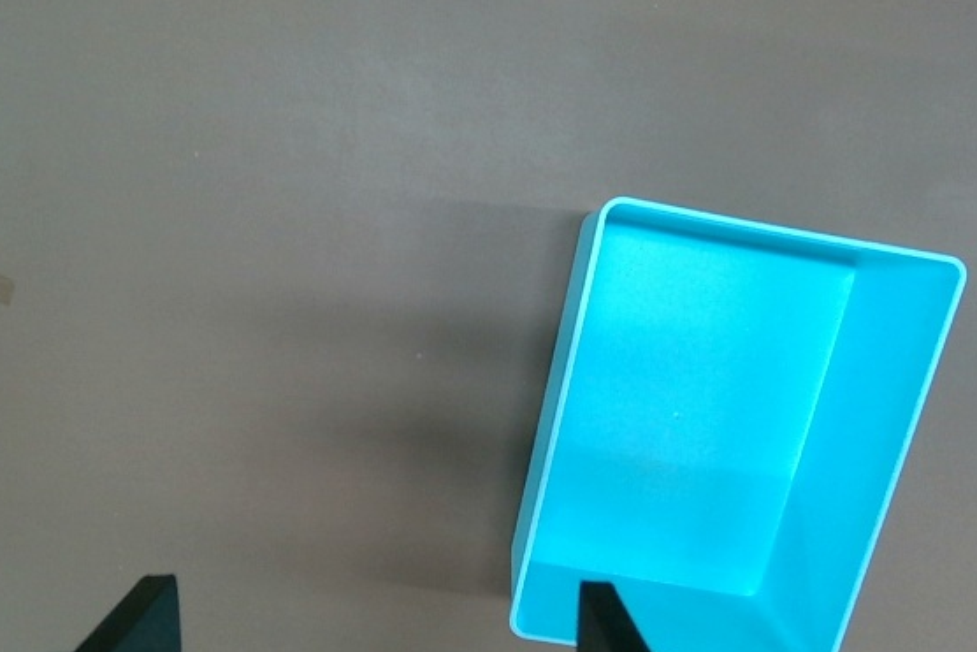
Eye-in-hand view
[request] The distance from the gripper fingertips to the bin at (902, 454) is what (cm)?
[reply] 44.0 centimeters
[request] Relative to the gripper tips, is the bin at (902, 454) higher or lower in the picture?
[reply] higher
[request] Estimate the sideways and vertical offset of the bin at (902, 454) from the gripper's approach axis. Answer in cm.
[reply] 33.2 centimeters to the right, 4.4 centimeters down
